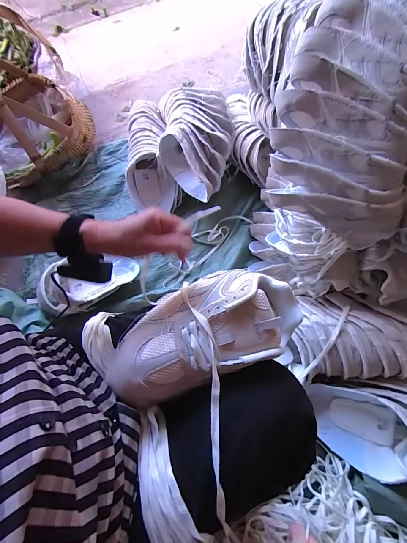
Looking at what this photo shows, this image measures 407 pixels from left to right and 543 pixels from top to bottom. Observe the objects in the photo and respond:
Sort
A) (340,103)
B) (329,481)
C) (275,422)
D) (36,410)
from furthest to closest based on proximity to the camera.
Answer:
(329,481)
(340,103)
(275,422)
(36,410)

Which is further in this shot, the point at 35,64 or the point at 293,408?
the point at 35,64

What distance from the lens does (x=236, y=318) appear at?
34.1cm

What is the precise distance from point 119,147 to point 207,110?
0.401 meters

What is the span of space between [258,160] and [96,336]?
0.762 metres

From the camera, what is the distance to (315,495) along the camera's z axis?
0.608 meters

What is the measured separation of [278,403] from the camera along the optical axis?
0.327m

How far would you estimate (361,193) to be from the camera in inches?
17.25

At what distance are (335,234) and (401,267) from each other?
0.514 feet

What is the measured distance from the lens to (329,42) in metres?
0.424

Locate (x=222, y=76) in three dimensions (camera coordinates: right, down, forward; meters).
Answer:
(0.092, -0.956, 1.271)

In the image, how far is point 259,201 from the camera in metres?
0.924

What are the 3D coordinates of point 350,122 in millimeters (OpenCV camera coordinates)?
(230, -235, 419)

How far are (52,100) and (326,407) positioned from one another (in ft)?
4.412

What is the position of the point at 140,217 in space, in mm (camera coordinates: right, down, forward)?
(-80, -70, 341)

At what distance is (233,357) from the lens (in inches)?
13.44

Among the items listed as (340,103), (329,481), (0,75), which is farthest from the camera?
(0,75)

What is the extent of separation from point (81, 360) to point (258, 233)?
24.24 inches

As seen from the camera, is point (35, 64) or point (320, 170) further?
point (35, 64)

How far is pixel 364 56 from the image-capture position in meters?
0.403

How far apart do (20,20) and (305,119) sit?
111.0 centimetres

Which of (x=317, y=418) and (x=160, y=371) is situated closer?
(x=160, y=371)

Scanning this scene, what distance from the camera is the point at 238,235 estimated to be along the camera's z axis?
2.889ft
